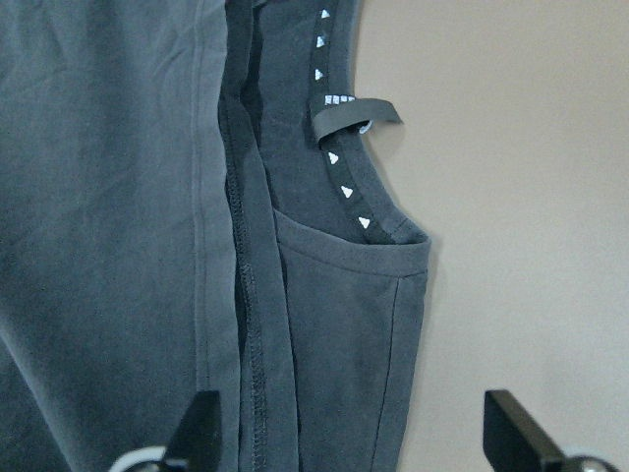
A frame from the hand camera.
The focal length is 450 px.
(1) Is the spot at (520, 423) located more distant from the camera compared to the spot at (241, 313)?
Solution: no
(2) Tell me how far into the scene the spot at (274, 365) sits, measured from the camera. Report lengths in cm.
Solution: 24.7 centimetres
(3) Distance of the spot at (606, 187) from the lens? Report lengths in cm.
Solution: 25.6 centimetres
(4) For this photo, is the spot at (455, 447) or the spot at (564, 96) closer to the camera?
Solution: the spot at (455, 447)
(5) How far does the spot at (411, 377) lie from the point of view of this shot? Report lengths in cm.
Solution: 23.4 centimetres
